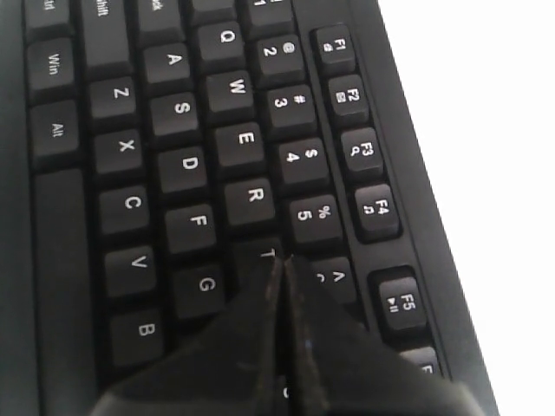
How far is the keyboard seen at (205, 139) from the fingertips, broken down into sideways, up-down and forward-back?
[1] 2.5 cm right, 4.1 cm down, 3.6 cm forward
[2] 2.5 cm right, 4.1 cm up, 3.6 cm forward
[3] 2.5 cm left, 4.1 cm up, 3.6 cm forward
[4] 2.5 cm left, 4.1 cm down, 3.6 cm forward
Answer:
3
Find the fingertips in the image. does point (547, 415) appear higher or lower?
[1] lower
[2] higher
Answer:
1
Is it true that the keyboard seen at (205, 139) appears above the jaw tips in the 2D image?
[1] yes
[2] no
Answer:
1
